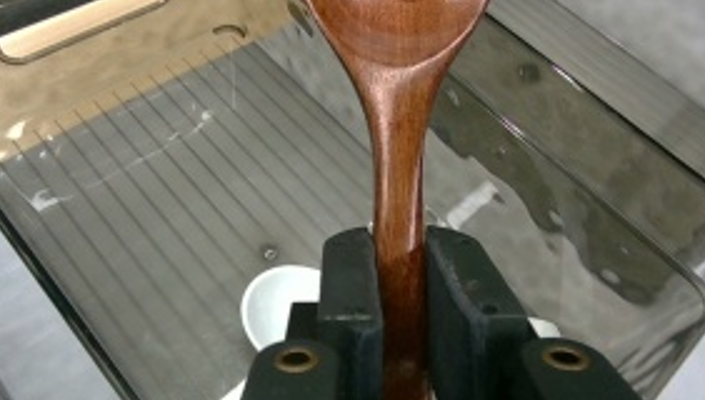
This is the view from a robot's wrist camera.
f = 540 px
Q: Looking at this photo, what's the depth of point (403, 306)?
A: 9.4 centimetres.
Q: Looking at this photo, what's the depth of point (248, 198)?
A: 25.0 centimetres.
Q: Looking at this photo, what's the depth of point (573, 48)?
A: 34.4 centimetres.
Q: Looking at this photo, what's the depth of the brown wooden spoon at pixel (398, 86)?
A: 9.8 centimetres.
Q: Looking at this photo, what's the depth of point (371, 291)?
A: 8.1 centimetres.
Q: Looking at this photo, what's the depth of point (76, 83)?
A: 25.8 centimetres.
